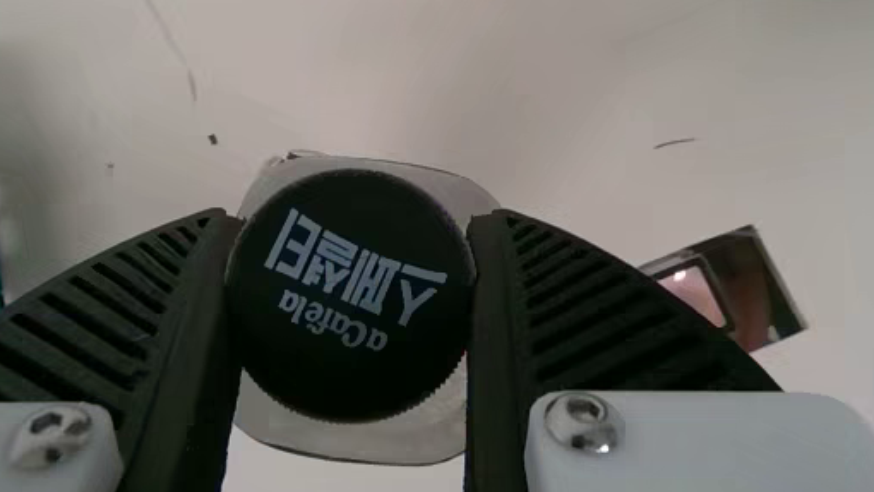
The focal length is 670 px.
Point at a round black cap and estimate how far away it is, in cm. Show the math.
Position in the image: (350, 266)
Endpoints: (349, 170), (349, 420)
Size in the image = 420 - 170 = 250 px
Actual size ~ 3.9 cm
Distance = focal length * actual size / size in the image = 670 * 3.9 / 250 = 10.5 cm
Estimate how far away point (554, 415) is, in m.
0.068
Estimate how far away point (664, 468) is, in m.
0.062
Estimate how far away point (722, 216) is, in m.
0.369
